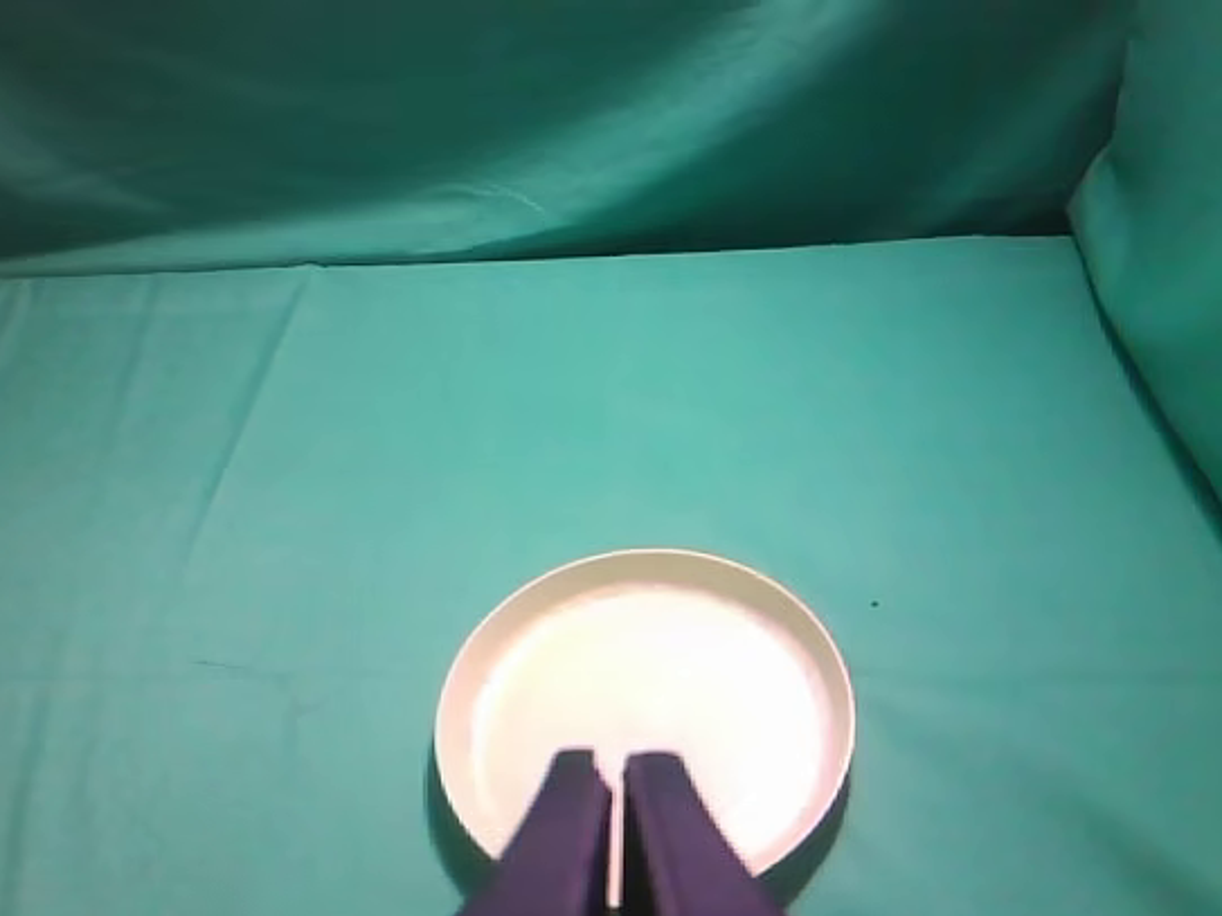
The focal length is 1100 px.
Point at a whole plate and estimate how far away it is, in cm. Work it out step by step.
Position in the image: (725, 662)
Endpoints: (435, 728), (854, 728)
Span in pixels = 854 − 435 = 419 px
Actual span ≈ 18.5 cm
Depth = focal length × actual span / span in pixels = 1100 × 18.5 / 419 = 48.6 cm
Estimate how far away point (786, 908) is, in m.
0.44
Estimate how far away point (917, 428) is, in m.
0.63
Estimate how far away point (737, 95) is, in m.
0.71
